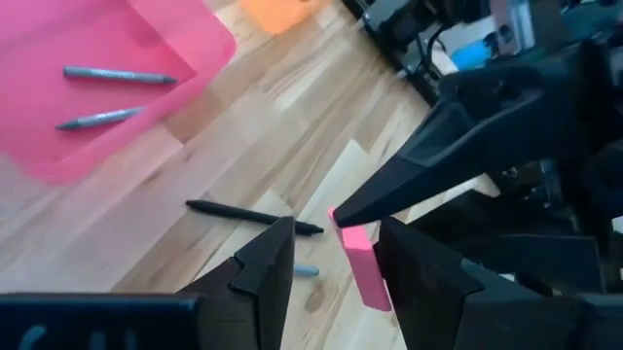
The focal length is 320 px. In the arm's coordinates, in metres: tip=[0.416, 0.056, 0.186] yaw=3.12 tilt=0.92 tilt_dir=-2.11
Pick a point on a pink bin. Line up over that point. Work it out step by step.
Pink bin: pixel (163, 37)
Where the gripper would land: (196, 281)
Offset right in the image ≈ -0.070 m
Offset up in the image ≈ 0.232 m
Image right, in the arm's axes = (cos(yaw), sin(yaw)) = (cos(3.12), sin(3.12)) = (-1.000, 0.022)
Image up, in the arm's axes = (-sin(yaw), cos(yaw)) = (-0.022, -1.000)
Move = offset right * image right + offset up * image up = -0.070 * (-1.000, 0.022) + 0.232 * (-0.022, -1.000) = (0.065, -0.234) m
New position = tip + move = (0.416, 0.056) + (0.065, -0.234) = (0.481, -0.178) m
Distance to move = sqrt(0.065^2 + (-0.234)^2) = 0.243 m
Lined up to begin with (within 0.02 m)? 0.243 >= 0.02, so no
